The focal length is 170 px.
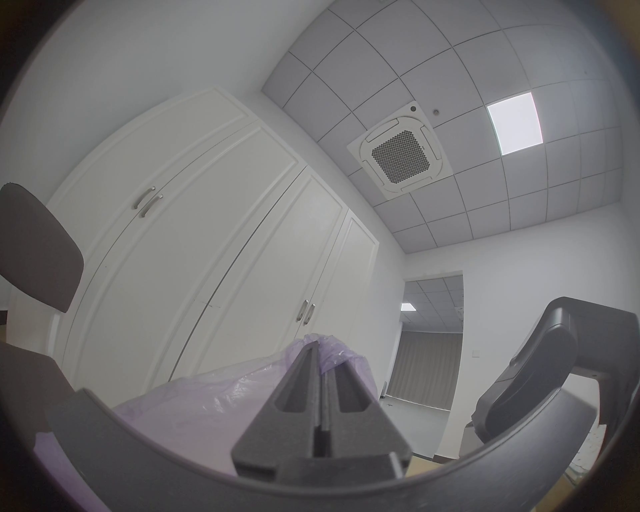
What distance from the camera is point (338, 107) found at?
1.47m

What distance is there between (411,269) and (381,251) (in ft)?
2.75

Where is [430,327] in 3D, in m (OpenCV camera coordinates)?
(4.125, 2.609, 5.432)

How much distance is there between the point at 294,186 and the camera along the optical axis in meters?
0.88

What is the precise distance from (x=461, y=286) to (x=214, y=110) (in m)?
4.46

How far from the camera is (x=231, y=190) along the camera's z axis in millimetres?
660

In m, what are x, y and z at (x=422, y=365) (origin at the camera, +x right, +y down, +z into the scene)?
(3.895, 4.095, 5.246)

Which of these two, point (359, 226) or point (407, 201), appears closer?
point (359, 226)

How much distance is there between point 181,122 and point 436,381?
26.175 feet

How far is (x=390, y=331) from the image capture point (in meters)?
2.27

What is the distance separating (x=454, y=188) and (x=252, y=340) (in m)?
2.42

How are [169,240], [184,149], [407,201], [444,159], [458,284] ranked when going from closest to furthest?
1. [169,240]
2. [184,149]
3. [444,159]
4. [407,201]
5. [458,284]

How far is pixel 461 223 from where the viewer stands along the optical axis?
1.97m

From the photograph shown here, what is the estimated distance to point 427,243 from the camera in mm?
2570

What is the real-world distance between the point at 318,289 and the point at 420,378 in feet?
23.16

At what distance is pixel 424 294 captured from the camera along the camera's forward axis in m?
3.86

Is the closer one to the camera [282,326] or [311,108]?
[282,326]

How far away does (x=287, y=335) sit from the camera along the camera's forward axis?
0.72 meters

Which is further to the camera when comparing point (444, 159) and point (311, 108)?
point (311, 108)

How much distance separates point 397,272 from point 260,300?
249.1cm

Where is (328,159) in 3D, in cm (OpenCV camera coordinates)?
(12.0, -124.5, 204.1)

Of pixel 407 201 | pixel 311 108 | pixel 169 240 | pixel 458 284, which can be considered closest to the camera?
pixel 169 240

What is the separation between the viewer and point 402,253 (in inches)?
115.41
